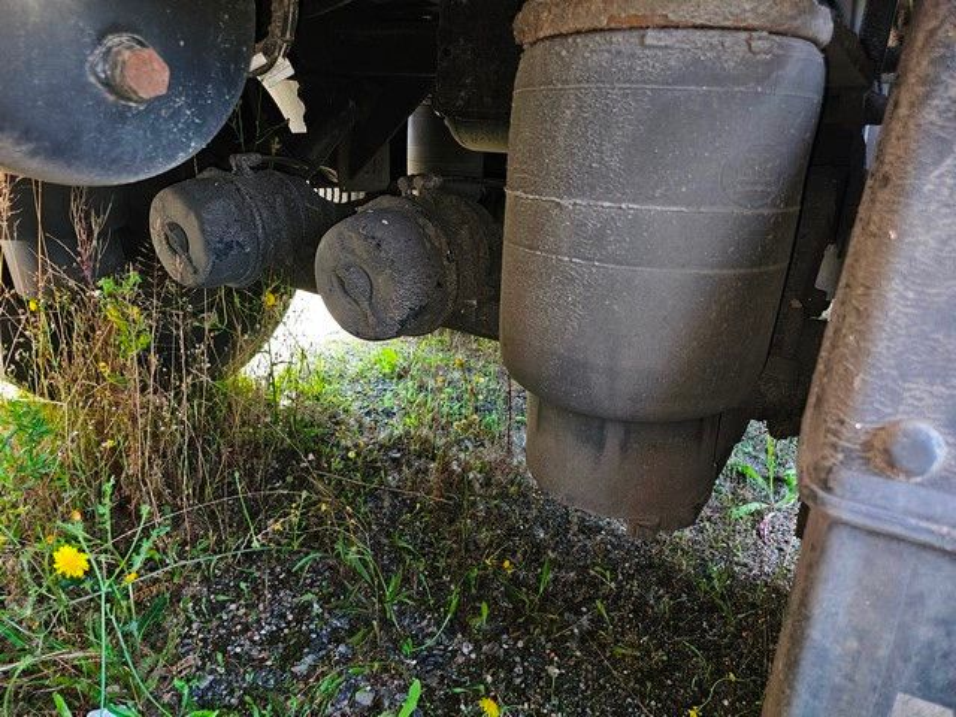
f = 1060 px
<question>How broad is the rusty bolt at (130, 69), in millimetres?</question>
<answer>44</answer>
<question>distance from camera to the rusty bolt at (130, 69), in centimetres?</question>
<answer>75.3</answer>
